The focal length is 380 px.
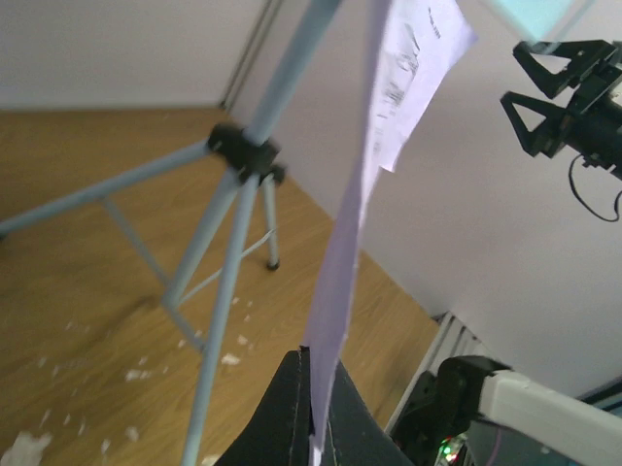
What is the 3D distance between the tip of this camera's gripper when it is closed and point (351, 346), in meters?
0.53

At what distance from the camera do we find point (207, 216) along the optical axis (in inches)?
13.84

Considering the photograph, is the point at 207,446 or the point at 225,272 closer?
the point at 225,272

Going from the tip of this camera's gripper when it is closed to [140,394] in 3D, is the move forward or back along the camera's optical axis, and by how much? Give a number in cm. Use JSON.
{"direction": "forward", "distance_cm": 29.8}

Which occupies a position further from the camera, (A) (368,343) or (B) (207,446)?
(A) (368,343)

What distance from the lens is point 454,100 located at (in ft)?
2.29

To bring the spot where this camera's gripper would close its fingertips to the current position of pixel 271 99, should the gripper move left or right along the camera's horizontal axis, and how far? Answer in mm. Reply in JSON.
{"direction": "left", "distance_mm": 29}

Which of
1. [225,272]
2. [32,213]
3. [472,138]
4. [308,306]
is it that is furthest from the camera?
[472,138]

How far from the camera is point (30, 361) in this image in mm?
362

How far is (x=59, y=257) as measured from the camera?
17.56 inches

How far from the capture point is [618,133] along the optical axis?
0.38 meters

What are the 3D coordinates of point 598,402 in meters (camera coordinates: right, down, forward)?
(0.533, 0.306, 0.697)

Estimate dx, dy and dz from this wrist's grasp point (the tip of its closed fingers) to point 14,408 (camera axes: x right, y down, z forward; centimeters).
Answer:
(-26.1, 11.7, 23.7)

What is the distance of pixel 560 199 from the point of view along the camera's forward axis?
656 millimetres

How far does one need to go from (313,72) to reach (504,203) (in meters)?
0.48

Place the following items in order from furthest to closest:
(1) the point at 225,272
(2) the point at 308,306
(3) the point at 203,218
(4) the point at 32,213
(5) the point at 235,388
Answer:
(2) the point at 308,306 → (5) the point at 235,388 → (4) the point at 32,213 → (3) the point at 203,218 → (1) the point at 225,272

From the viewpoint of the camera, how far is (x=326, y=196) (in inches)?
35.38

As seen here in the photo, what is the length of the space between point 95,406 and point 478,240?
0.68 meters

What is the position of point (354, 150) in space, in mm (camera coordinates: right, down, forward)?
(97, -188, 832)

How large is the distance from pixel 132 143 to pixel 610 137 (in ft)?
2.19

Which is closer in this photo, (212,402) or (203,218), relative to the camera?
(203,218)

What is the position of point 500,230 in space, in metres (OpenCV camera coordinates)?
(0.362, -0.012, 0.722)

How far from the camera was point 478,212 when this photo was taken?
0.73 meters

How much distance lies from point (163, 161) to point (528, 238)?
65.2 centimetres

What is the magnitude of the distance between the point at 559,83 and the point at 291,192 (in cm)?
52.7

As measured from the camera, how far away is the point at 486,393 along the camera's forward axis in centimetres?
45.8

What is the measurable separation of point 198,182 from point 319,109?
0.34 m
